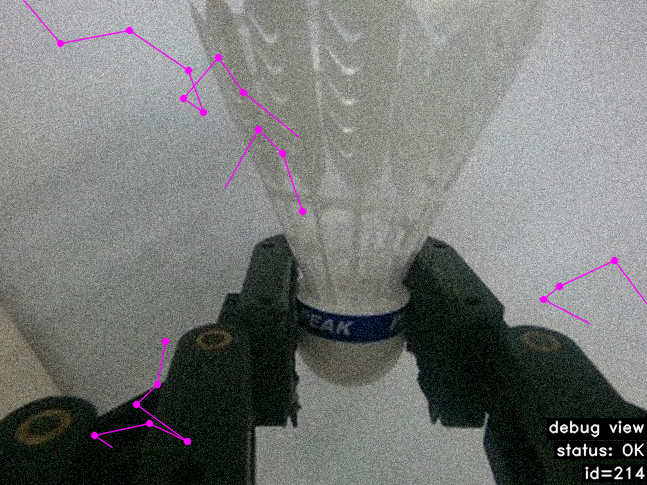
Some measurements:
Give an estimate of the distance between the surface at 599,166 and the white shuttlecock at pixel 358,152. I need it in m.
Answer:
0.171 m
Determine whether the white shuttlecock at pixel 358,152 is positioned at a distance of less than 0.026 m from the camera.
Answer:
no
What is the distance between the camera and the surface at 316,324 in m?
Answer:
0.080 m
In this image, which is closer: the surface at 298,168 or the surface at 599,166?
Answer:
the surface at 298,168
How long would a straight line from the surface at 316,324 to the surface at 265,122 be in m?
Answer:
0.038 m
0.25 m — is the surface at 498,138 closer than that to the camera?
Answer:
yes
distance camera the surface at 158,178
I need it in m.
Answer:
0.176 m
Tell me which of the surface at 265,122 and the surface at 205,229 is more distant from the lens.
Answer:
the surface at 205,229
